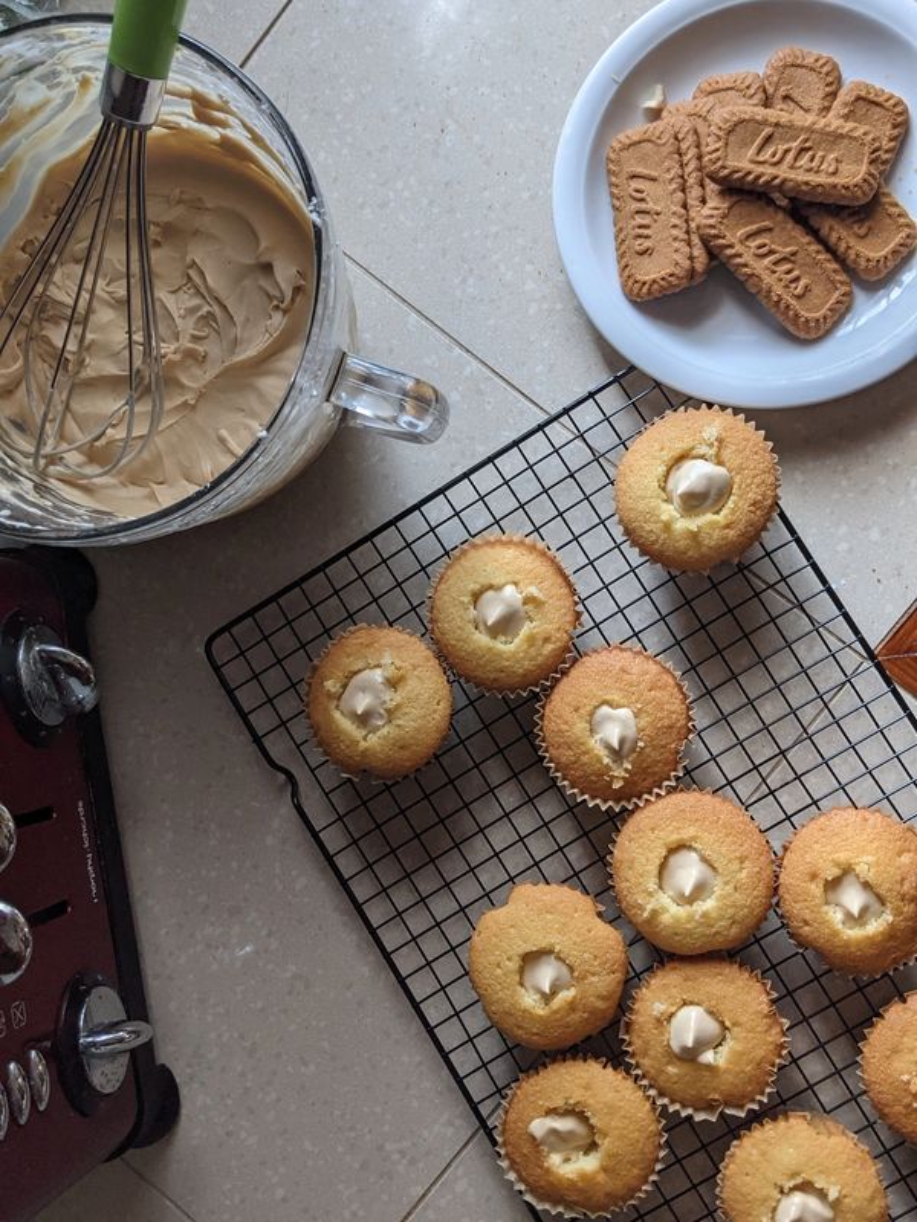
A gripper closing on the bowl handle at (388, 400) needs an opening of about 2.2 centimeters.
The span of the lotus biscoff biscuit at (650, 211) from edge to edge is 2.8 centimeters.
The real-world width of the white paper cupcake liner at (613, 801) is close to 6.1 centimeters.
